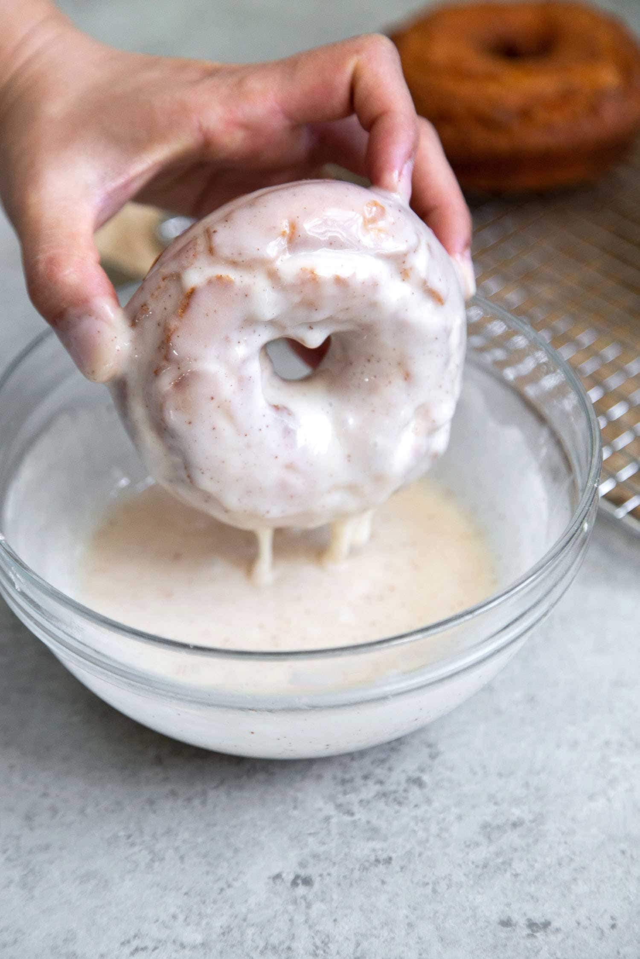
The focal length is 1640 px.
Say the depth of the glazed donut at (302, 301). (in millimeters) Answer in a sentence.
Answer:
The camera is 376 mm from the glazed donut at (302, 301).
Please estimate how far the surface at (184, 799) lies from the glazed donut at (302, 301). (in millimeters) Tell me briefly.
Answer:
Around 127 mm, point to point.
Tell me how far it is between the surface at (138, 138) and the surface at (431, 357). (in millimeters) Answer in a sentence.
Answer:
My estimate is 97 mm.
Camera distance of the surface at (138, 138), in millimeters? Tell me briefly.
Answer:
421 mm or so.
